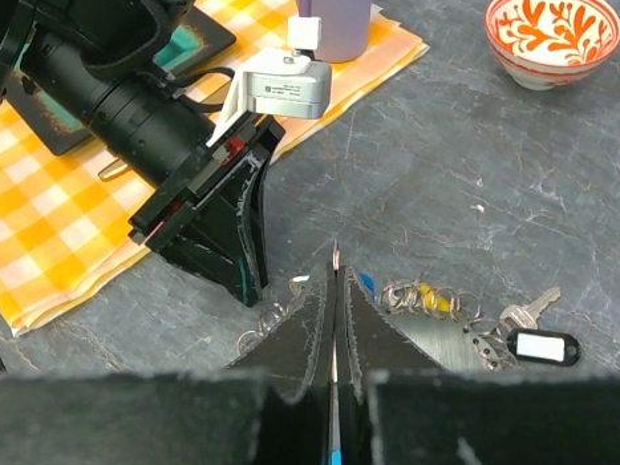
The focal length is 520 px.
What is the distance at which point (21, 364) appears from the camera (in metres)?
0.395

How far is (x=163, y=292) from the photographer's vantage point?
409 mm

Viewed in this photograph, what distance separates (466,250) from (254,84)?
0.214 metres

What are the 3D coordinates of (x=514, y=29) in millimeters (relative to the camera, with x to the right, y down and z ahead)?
(196, -194, 474)

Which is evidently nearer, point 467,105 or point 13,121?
point 467,105

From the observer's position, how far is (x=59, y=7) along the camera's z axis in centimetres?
26.2

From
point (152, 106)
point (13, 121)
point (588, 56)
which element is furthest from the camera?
point (13, 121)

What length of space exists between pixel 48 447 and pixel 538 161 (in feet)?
1.484

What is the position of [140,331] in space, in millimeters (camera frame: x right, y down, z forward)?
(-125, 73, 396)

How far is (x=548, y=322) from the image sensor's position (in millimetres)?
358

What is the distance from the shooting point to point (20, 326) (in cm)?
40.1

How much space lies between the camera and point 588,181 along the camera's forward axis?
16.17 inches

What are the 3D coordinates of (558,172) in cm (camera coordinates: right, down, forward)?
(20.8, -5.1, 41.9)

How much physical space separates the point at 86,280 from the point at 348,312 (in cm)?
35.9

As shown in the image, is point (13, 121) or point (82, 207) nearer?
point (82, 207)

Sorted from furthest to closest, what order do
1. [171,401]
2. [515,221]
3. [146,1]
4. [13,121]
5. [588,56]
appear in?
[13,121]
[588,56]
[515,221]
[146,1]
[171,401]

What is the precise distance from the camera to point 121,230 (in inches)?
17.23

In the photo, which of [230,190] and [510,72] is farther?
[510,72]

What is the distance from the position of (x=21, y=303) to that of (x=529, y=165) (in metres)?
0.419

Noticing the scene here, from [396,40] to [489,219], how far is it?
0.223 m

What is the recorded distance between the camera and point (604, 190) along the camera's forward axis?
405mm

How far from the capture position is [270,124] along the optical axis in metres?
0.338

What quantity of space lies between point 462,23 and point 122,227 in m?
0.390
